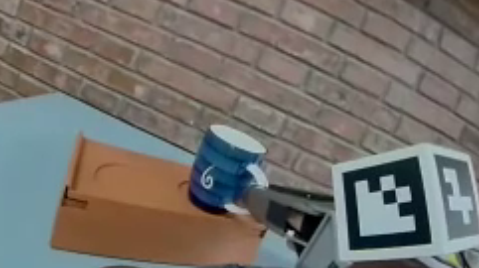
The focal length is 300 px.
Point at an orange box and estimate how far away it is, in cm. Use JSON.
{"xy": [128, 207], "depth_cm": 28.2}
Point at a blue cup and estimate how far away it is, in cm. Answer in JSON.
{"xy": [223, 171], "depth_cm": 32.0}
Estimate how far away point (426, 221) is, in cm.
14.4
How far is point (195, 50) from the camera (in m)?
0.639
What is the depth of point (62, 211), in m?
0.259
